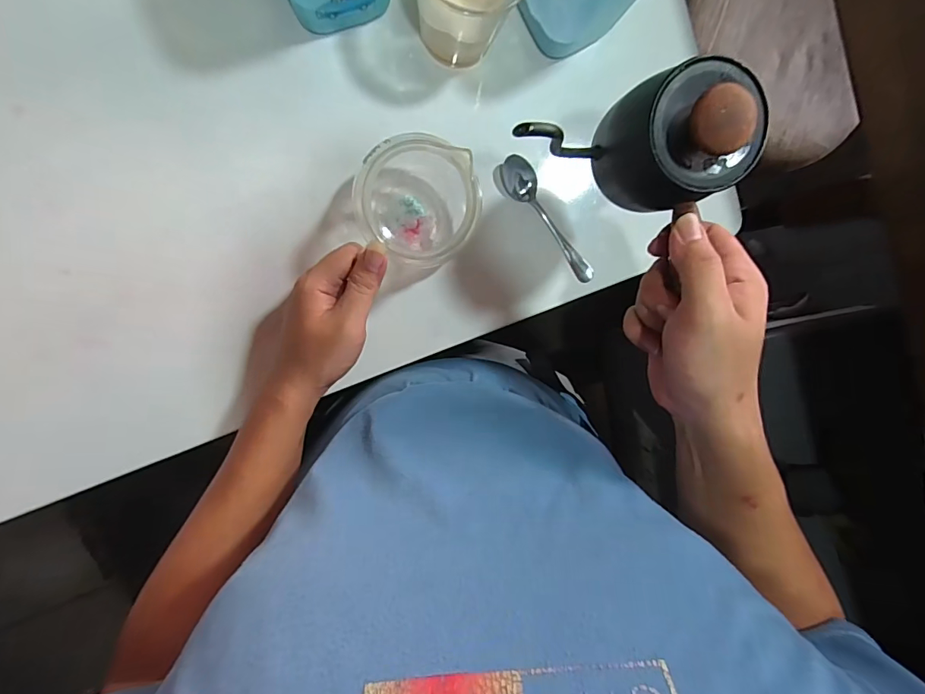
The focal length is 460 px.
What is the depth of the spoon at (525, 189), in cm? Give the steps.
Edge pixels: (499, 165), (593, 272)
Physical size across the view ~ 13.6 cm
Apparent size = sqrt((593 - 499)**2 + (272 - 165)**2) = 142 px
Depth = focal length * physical size / apparent size = 460 * 13.6 / 142 = 44.1 cm
